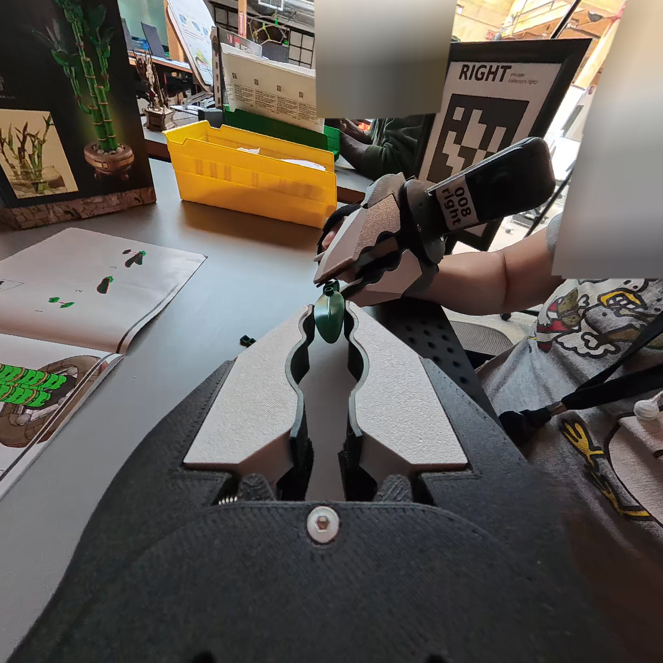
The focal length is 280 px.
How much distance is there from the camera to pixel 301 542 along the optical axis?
0.157 ft

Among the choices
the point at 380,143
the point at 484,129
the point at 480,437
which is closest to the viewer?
the point at 480,437

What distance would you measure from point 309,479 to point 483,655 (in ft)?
0.56

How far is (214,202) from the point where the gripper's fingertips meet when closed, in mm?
471

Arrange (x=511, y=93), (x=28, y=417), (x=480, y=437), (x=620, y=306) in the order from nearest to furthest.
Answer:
(x=480, y=437) < (x=28, y=417) < (x=620, y=306) < (x=511, y=93)

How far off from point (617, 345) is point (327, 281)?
0.840 feet

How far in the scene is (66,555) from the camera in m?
0.14

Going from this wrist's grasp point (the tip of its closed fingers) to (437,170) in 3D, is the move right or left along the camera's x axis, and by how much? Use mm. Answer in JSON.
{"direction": "right", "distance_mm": 232}

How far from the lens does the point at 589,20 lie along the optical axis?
15.105 ft

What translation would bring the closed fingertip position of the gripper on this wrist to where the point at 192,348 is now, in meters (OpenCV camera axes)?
(-0.129, 0.030, 0.106)

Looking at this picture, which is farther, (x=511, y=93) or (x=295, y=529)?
(x=511, y=93)

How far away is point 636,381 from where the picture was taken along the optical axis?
0.21m

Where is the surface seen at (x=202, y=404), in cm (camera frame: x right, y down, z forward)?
(-3.7, 2.1, 7.9)

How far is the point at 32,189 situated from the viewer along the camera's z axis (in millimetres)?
331

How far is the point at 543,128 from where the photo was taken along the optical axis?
0.45 m

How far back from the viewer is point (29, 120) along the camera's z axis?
1.002ft

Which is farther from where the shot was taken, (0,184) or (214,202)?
(214,202)

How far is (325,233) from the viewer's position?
0.23 m

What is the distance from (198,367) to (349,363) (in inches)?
7.25

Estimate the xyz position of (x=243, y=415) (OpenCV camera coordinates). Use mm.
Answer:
(-24, 23, 76)

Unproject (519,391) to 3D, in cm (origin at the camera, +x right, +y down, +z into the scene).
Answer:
(19.9, 6.4, 29.4)

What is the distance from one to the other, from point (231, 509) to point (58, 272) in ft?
1.25

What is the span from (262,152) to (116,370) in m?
0.59

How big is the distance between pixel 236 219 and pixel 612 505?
581mm

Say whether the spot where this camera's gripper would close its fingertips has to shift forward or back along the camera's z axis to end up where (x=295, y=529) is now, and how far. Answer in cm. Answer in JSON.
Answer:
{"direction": "back", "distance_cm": 10.3}

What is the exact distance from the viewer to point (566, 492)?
0.23 m

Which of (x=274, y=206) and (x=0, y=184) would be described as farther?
(x=274, y=206)
